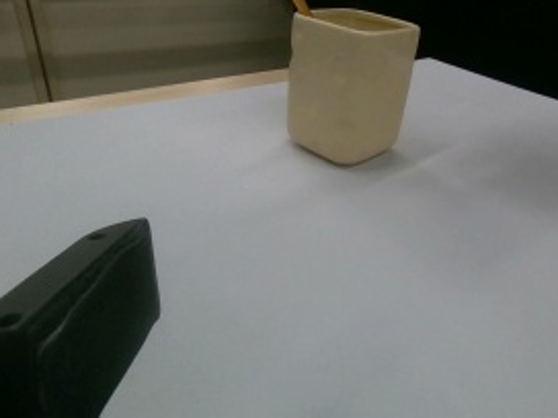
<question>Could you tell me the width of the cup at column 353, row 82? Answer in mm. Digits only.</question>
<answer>96</answer>
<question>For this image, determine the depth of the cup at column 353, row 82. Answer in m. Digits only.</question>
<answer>0.331</answer>
